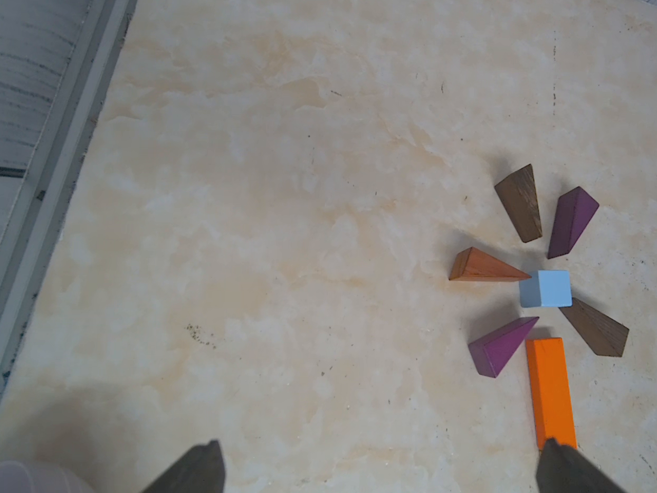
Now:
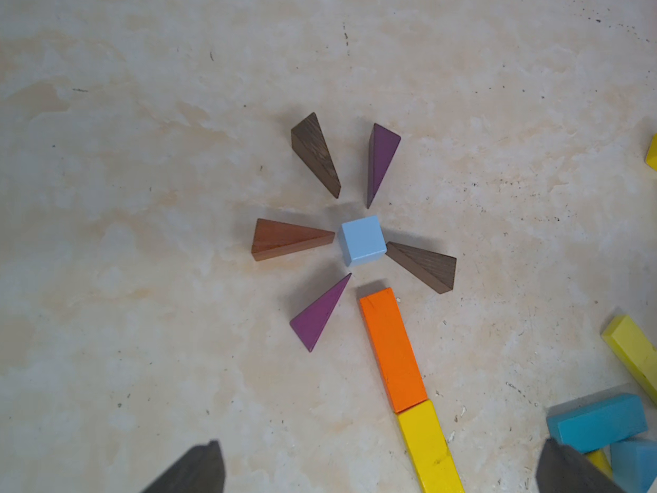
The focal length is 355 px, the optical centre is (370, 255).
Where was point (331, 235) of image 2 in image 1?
[525, 277]
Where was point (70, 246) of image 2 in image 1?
[307, 225]
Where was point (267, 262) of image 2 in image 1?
[457, 283]
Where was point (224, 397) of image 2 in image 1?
[404, 393]
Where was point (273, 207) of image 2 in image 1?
[470, 236]
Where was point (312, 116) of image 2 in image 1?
[528, 167]
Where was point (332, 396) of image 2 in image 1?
[492, 421]
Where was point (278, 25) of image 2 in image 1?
[499, 72]
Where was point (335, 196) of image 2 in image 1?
[524, 240]
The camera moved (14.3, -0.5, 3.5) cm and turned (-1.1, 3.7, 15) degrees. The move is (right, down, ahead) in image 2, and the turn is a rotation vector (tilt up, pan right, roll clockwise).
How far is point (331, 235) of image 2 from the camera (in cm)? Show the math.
Match in image 1: (525, 277)
Lens distortion: small
With the camera's turn undone = (525, 277) rotated by (1.1, -3.7, -15) degrees = (498, 233)
Disparity in x = 498 − 331 = 167 px
Pixels from centre = 498 − 370 = 128 px
Depth = (focal length × move right − pixels from centre × move ahead) / disparity = (355 × 14.3 − 128 × 3.5) / 167 = (5076.5 − 448) / 167 = 4628.5 / 167 = 27.7 cm
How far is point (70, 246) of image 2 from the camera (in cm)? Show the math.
Match in image 1: (307, 225)
Lens distortion: small
With the camera's turn undone = (307, 225) rotated by (1.1, -3.7, -15) degrees = (277, 238)
Disparity in x = 277 − 70 = 207 px
Pixels from centre = 277 − 370 = -93 px
Depth = (focal length × move right − pixels from centre × move ahead) / disparity = (355 × 14.3 − (-93) × 3.5) / 207 = (5076.5 − (-325.5)) / 207 = 5402 / 207 = 26.1 cm
